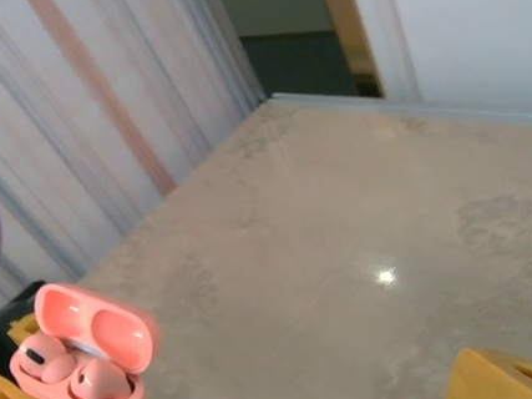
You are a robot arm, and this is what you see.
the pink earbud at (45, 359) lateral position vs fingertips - Left: 56 millimetres.
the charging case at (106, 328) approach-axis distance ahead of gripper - 68 millimetres.
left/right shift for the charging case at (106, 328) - Left: 34 millimetres.
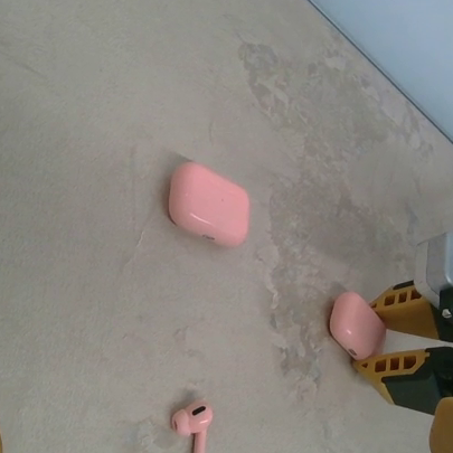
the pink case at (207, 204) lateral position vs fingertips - Left: 2 millimetres.
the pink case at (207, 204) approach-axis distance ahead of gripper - 187 millimetres.
